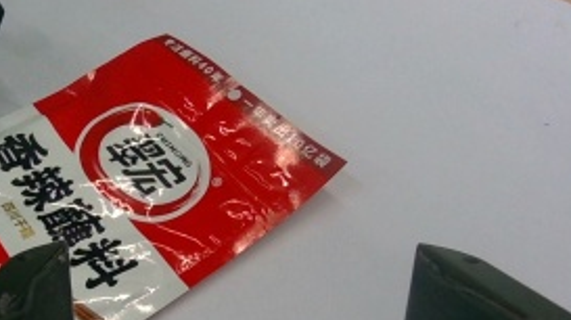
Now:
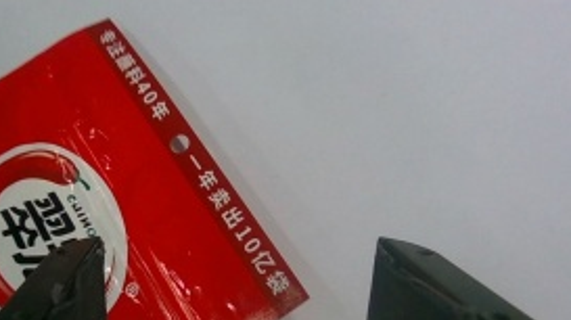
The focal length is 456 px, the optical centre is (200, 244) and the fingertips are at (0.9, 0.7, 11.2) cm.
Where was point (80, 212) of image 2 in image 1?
[167, 142]
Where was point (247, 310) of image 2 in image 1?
[303, 179]
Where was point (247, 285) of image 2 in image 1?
[300, 165]
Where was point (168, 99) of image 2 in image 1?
[221, 70]
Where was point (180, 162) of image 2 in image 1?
[237, 104]
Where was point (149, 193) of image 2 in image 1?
[218, 124]
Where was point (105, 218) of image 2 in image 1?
[187, 143]
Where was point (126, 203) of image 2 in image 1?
[202, 132]
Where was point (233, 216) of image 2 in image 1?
[281, 129]
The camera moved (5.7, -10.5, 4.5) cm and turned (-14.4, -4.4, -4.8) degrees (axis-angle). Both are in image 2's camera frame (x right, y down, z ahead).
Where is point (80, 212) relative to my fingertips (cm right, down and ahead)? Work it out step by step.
In image 1: (167, 142)
Lens distortion: small
Without the rotation = (167, 142) rotated by (14.4, 4.4, 4.8) degrees = (215, 11)
Shift in y = 11 − 212 = -201 px
Pixels from centre = 11 − 244 = -233 px
Depth = (focal length × move down − pixels from centre × move ahead) / shift = (456 × (-10.5) − (-233) × 4.5) / (-201) = (-4788 − (-1048.5)) / (-201) = -3739.5 / (-201) = 18.6 cm
Right of the camera = (x − centre x) × depth / focal length = (80 − 200) × 18.6 / 456 = -4.9 cm
Down from the camera = (y − centre y) × depth / focal length = (212 − 244) × 18.6 / 456 = -1.3 cm
Offset = (right, down, depth) − fingertips = (-4.9, -1.3, 18.6) − (0.9, 0.7, 11.2) = (-5.8, -2.0, 7.4) cm
Would closing now pinch that exact spot? no
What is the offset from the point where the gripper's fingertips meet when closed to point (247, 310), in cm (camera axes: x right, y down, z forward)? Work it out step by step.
In image 1: (303, 179)
Lens distortion: small
Without the rotation = (303, 179) rotated by (14.4, 4.4, 4.8) degrees = (360, 64)
Shift in y = 64 − 310 = -246 px
Pixels from centre = 64 − 244 = -180 px
Depth = (focal length × move down − pixels from centre × move ahead) / shift = (456 × (-10.5) − (-180) × 4.5) / (-246) = (-4788 − (-810)) / (-246) = -3978 / (-246) = 16.2 cm
Right of the camera = (x − centre x) × depth / focal length = (247 − 200) × 16.2 / 456 = 1.7 cm
Down from the camera = (y − centre y) × depth / focal length = (310 − 244) × 16.2 / 456 = 2.3 cm
Offset = (right, down, depth) − fingertips = (1.7, 2.3, 16.2) − (0.9, 0.7, 11.2) = (0.8, 1.6, 5.0) cm
Would closing now pinch that exact spot? no
